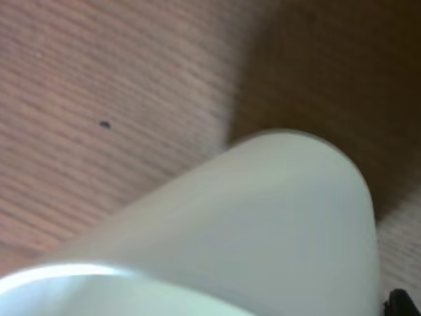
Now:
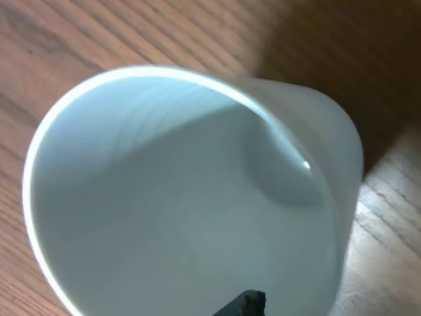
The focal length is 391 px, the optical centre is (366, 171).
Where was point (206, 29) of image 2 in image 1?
[82, 196]
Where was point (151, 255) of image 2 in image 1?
out of view
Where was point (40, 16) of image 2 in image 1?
out of view
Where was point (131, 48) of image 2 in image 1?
[13, 218]
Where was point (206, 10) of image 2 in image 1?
[75, 180]
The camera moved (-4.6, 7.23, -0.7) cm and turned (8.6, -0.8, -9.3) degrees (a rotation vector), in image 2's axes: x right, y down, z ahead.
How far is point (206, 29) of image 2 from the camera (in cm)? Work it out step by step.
Same point in image 1: (82, 196)
Lens distortion: small
Without the rotation = (82, 196) rotated by (-8.6, 0.8, 9.3) degrees = (82, 209)
Shift in y = 209 - 29 = 180 px
Pixels from centre = 209 - 171 = 38 px
Depth = (focal length * move down - pixels from centre * move ahead) / shift = (391 * 7.23 - 38 * (-0.7)) / 180 = (2826.93 - (-26.6)) / 180 = 2853.53 / 180 = 15.9 cm
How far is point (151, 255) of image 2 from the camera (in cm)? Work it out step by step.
Same point in image 1: out of view, so can't triangulate
Depth by eye: about 12.0 cm
